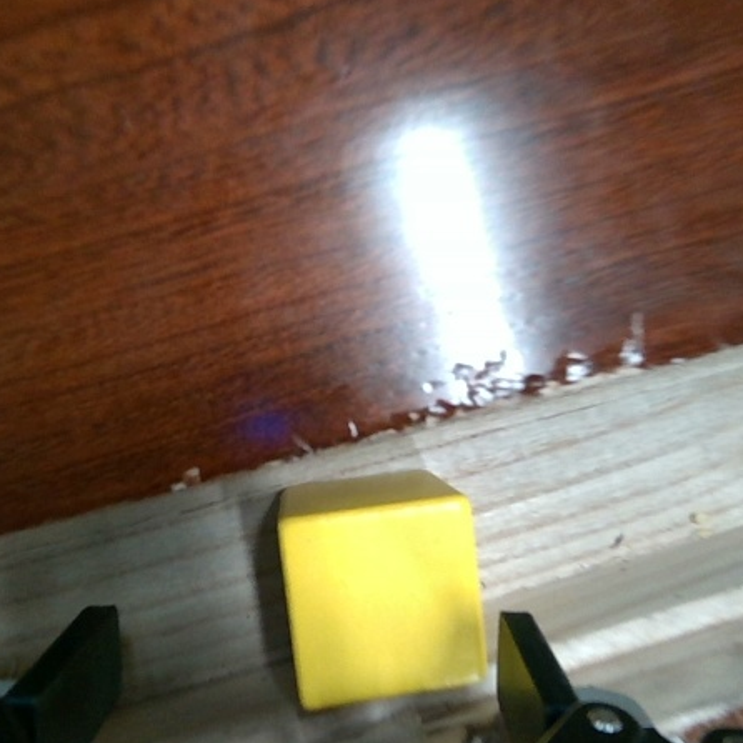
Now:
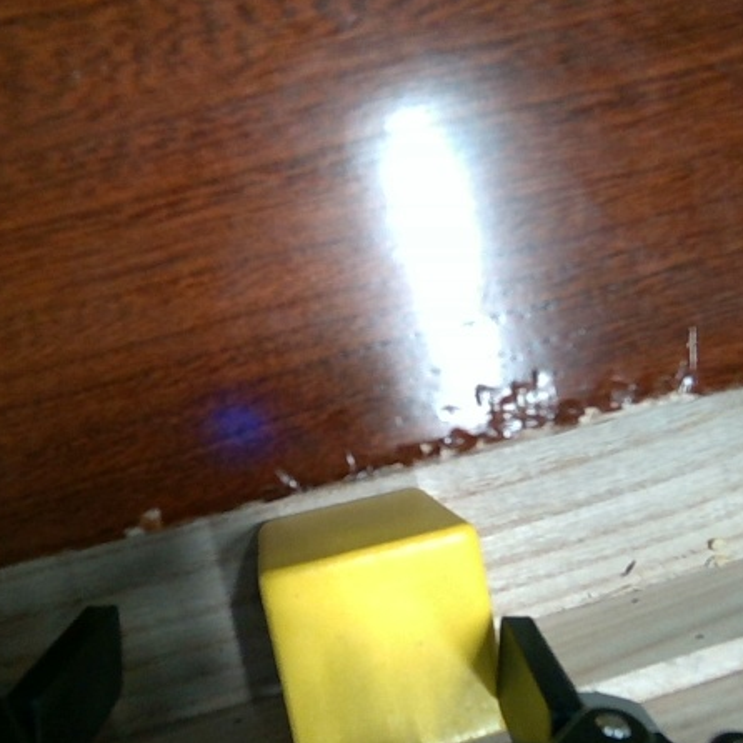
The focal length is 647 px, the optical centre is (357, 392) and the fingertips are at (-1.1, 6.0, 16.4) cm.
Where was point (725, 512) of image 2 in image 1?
[706, 488]
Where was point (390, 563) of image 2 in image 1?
[394, 528]
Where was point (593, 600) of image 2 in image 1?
[585, 570]
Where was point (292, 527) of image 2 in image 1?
[309, 491]
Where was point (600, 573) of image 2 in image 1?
[591, 546]
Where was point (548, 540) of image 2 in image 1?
[542, 515]
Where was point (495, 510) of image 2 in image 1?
[492, 488]
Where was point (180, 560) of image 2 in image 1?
[211, 536]
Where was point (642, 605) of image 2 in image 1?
[629, 573]
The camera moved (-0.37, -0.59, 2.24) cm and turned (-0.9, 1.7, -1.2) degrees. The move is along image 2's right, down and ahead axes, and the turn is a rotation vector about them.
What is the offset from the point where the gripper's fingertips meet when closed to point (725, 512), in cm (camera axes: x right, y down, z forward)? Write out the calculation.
Match in image 1: (706, 488)
Lens distortion: small
With the camera's turn undone = (706, 488) rotated by (0.9, -1.7, 1.2) degrees = (679, 483)
Parallax in x = 679 - 725 = -46 px
Pixels from centre = 679 - 357 = 322 px
Depth = (focal length * move right - pixels from centre * move ahead) / parallax = (647 * (-0.37) - 322 * 2.24) / (-46) = (-239.39 - 721.28) / (-46) = -960.67 / (-46) = 20.9 cm
Right of the camera = (x - centre x) * depth / focal length = (725 - 357) * 20.9 / 647 = 11.9 cm
Down from the camera = (y - centre y) * depth / focal length = (512 - 392) * 20.9 / 647 = 3.9 cm
Offset = (right, down, depth) - fingertips = (11.9, 3.9, 20.9) - (-1.1, 6.0, 16.4) = (13.0, -2.1, 4.5) cm
Is that point where the fingertips would close? no
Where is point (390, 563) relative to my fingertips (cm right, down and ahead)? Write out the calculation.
Match in image 1: (394, 528)
Lens distortion: small
With the camera's turn undone = (394, 528) rotated by (0.9, -1.7, 1.2) degrees = (372, 518)
Parallax in y = 518 - 563 = -45 px
Pixels from centre = 518 - 392 = 126 px
Depth = (focal length * move down - pixels from centre * move ahead) / parallax = (647 * (-0.59) - 126 * 2.24) / (-45) = (-381.73 - 282.24) / (-45) = -663.97 / (-45) = 14.8 cm
Right of the camera = (x - centre x) * depth / focal length = (390 - 357) * 14.8 / 647 = 0.8 cm
Down from the camera = (y - centre y) * depth / focal length = (563 - 392) * 14.8 / 647 = 3.9 cm
Offset = (right, down, depth) - fingertips = (0.8, 3.9, 14.8) - (-1.1, 6.0, 16.4) = (1.9, -2.1, -1.6) cm
Is that point where the fingertips would close? no
